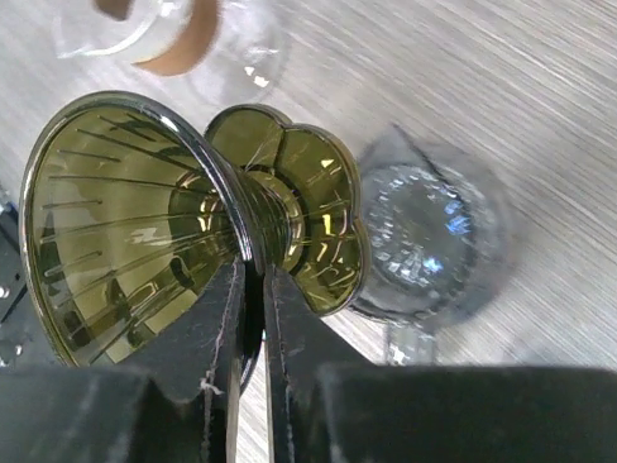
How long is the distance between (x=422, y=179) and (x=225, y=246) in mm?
180

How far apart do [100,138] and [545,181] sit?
0.253 m

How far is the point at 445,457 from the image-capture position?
32mm

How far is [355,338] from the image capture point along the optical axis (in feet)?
1.185

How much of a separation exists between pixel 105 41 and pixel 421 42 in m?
0.191

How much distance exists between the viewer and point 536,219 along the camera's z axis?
0.324 metres

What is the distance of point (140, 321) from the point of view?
0.594ft

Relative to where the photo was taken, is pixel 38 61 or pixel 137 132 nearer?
pixel 137 132

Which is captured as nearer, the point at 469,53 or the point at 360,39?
the point at 469,53

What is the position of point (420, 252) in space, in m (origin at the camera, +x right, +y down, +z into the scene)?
(0.066, 0.012, 0.335)

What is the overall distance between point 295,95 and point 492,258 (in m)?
0.166

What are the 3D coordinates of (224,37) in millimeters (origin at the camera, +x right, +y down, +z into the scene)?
(-62, -142, 390)

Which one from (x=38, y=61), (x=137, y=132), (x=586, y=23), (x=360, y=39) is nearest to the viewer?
(x=137, y=132)

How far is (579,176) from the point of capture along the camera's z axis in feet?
1.035

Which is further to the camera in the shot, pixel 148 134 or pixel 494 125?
pixel 494 125

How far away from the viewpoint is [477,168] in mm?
333

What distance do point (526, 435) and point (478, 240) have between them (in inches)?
12.21

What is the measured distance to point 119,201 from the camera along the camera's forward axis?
181mm

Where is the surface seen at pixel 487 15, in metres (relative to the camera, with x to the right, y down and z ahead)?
(0.106, -0.129, 0.329)

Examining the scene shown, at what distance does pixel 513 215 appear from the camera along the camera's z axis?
1.075ft

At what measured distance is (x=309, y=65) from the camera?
1.212 feet

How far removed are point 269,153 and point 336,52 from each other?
0.697 feet

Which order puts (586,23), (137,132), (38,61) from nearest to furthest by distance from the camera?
(137,132) < (586,23) < (38,61)
